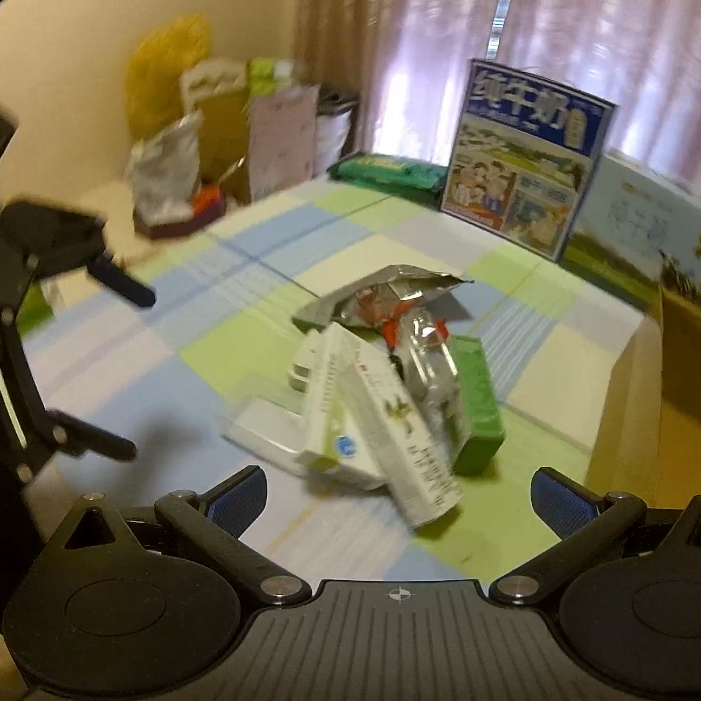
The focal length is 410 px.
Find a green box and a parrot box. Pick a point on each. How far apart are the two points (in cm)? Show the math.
Green box: at (473, 422), depth ≈ 30.2 cm
Parrot box: at (641, 234), depth ≈ 48.1 cm
Offset across the image ≈ 37.5 cm
Depth offset = 48.1 - 30.2 = 17.9 cm
Total distance = √(offset across the image² + depth offset²) = √(37.5² + 17.9²) = 41.6 cm
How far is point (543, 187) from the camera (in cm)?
53.2
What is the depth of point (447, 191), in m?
0.624
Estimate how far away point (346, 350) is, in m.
0.329
